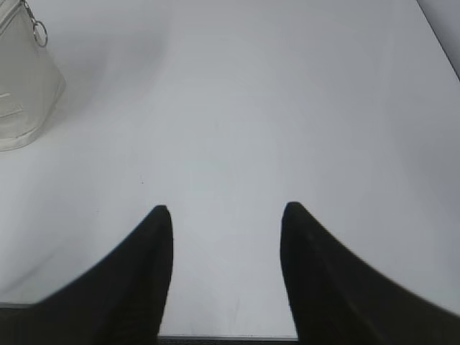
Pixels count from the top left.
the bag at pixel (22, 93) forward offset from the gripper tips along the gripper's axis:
0.29 m
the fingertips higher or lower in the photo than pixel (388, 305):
Higher
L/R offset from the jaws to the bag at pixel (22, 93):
Left 0.22 m
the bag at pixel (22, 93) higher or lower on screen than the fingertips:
Higher
